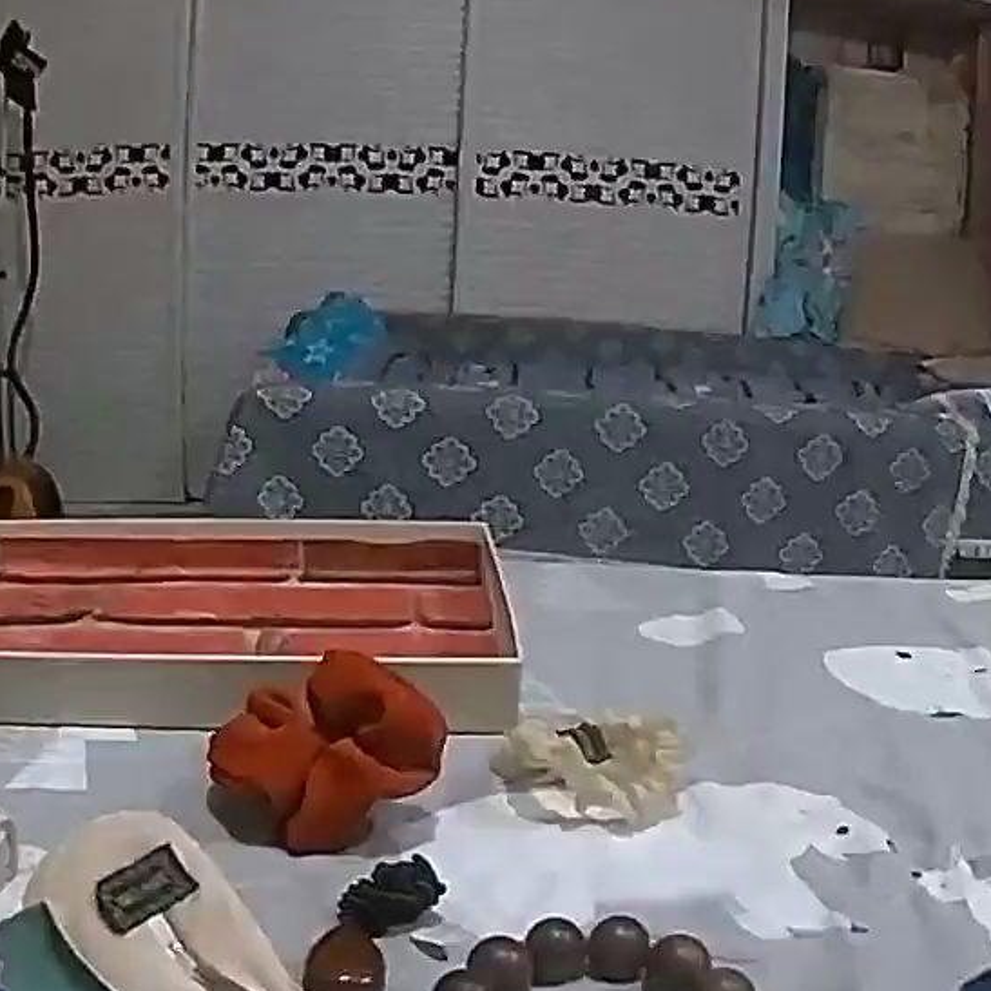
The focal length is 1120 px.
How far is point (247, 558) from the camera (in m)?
0.703
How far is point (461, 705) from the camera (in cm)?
48.9
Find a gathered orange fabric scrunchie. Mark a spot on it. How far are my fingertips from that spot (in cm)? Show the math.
Where the fingertips would meet: pixel (486, 960), depth ≈ 12.9 cm
Gathered orange fabric scrunchie: pixel (317, 749), depth ≈ 39.6 cm
Ahead = object depth - fingertip depth = 39.6 - 12.9 = 26.7 cm
Right of the fingertips ≈ -5.8 cm
Down from the fingertips ≈ -0.2 cm
Straight-line distance = √(ahead² + right² + down²) = √(26.7² + (-5.8)² + (-0.2)²) = 27.3 cm
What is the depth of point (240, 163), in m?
3.457
